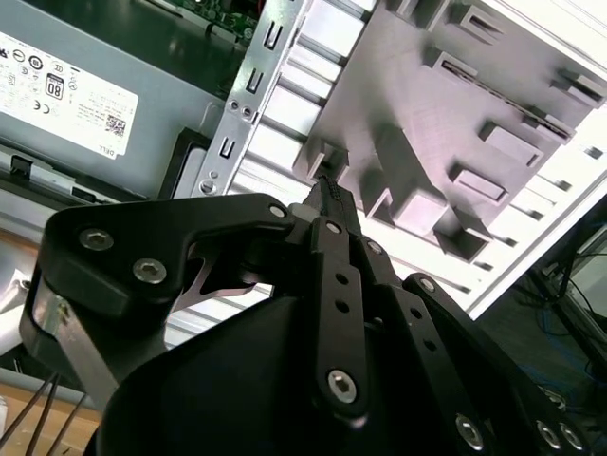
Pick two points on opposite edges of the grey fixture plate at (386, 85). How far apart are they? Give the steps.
Physical span ≈ 20.6 cm
Opposite edges: (346, 66), (538, 167)
Apparent span = sqrt((538 - 346)^2 + (167 - 66)^2) = 217 px
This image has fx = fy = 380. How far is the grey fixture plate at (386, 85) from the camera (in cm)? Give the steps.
Depth = focal length * physical span / apparent span = 380 * 20.6 / 217 = 36.1 cm
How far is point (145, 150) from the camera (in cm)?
21.3
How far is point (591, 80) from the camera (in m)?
0.31
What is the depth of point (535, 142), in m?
0.35
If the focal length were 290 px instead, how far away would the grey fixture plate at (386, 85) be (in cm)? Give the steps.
Depth = focal length * physical span / apparent span = 290 * 20.6 / 217 = 27.5 cm
